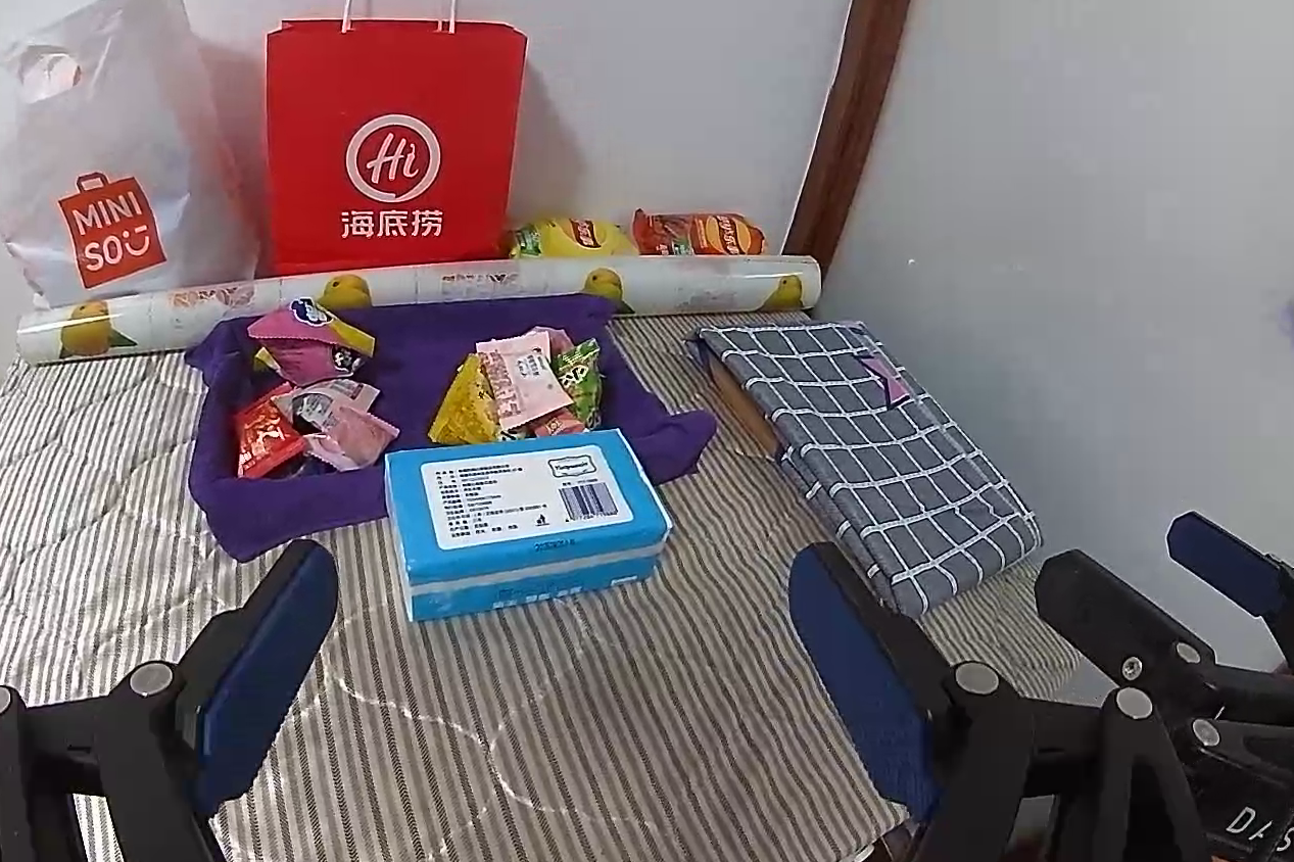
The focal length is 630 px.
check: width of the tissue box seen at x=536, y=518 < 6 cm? no
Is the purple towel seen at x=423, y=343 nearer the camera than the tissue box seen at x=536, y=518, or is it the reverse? the tissue box
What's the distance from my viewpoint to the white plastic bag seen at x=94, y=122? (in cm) ~36.3 cm
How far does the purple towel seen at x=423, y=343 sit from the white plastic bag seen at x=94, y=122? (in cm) ~35.5 cm
